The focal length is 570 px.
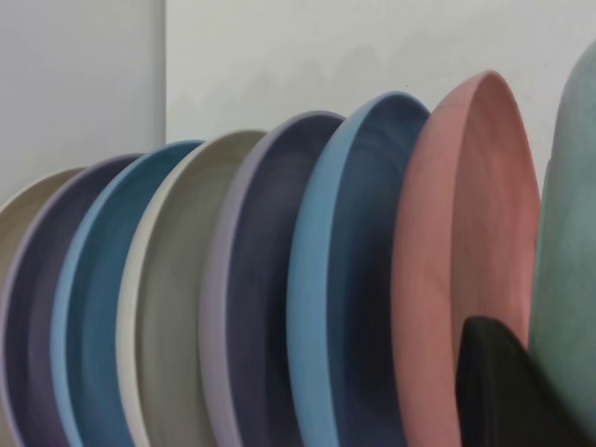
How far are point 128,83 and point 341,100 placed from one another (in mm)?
185

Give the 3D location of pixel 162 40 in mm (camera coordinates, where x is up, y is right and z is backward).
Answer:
(160, -119, -484)

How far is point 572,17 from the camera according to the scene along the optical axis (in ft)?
1.13

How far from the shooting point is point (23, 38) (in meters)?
0.40

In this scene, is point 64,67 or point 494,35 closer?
point 494,35

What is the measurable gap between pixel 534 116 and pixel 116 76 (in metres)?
0.32

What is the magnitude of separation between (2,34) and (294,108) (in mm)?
205

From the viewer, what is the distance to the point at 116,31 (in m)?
0.47

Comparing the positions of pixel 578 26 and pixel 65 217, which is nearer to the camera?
pixel 65 217

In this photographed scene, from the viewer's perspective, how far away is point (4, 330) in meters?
0.23

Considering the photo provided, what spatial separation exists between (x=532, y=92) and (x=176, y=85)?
0.907 ft

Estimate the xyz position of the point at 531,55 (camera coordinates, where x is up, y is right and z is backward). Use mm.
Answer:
(107, 139, -353)

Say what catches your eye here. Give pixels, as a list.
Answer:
- pink plate [466,251]
- green plate [570,279]

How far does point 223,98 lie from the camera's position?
452mm

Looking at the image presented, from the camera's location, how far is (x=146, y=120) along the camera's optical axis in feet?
1.57

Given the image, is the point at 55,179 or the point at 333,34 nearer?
the point at 55,179

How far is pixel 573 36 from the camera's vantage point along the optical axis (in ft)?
1.13

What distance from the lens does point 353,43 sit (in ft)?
1.33
